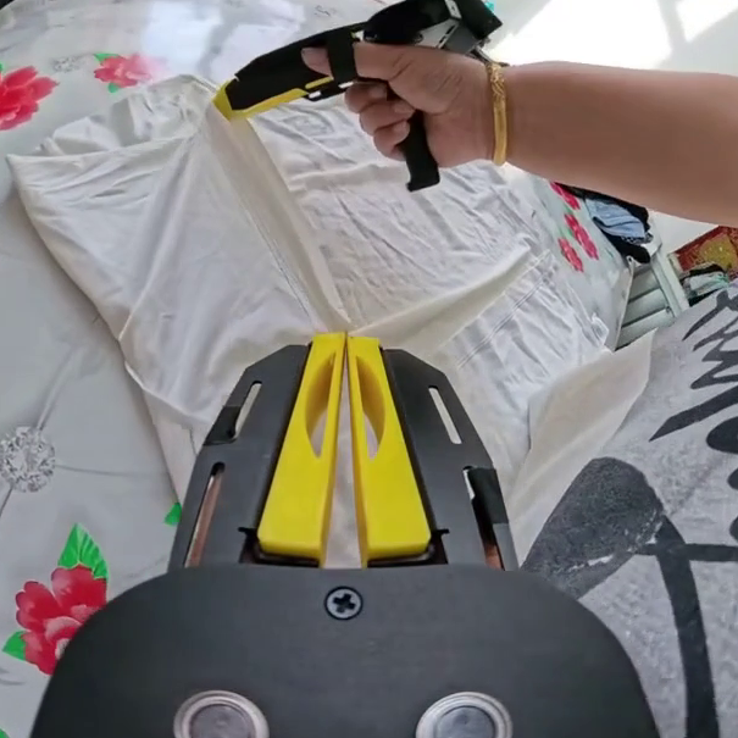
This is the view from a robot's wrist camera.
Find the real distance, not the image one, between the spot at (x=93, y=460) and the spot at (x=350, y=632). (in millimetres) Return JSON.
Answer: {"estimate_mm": 157}
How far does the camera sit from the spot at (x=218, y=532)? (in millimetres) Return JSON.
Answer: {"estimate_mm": 62}
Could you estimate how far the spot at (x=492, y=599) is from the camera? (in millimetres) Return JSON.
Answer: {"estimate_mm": 50}
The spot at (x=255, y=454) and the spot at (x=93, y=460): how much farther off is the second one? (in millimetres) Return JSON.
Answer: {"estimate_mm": 55}
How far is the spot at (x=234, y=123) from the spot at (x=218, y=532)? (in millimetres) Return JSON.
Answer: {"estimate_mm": 313}
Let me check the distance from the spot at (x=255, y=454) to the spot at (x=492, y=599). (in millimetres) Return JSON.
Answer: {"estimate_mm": 58}
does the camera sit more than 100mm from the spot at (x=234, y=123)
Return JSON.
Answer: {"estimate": true}
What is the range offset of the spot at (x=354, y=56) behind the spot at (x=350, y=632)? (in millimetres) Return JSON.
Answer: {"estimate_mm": 100}
